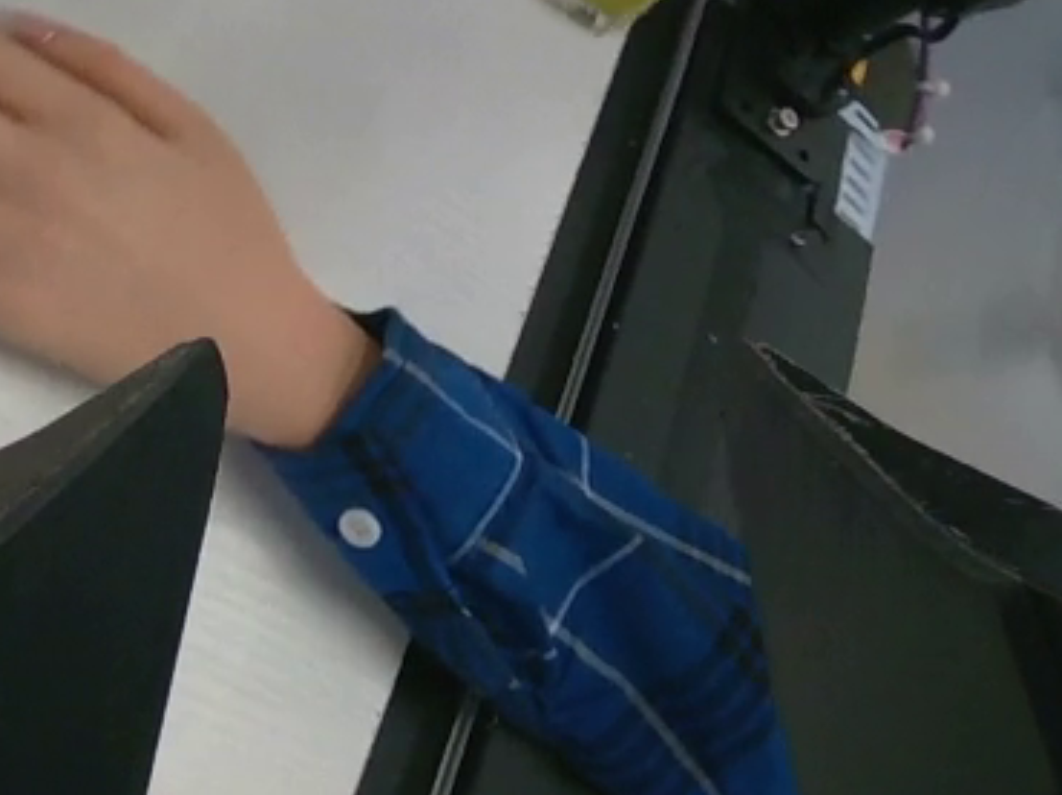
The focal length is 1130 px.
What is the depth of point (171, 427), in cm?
13.1
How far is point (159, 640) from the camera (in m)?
0.127
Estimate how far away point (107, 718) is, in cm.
11.0
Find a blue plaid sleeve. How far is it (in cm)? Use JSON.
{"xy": [574, 594], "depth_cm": 35.8}
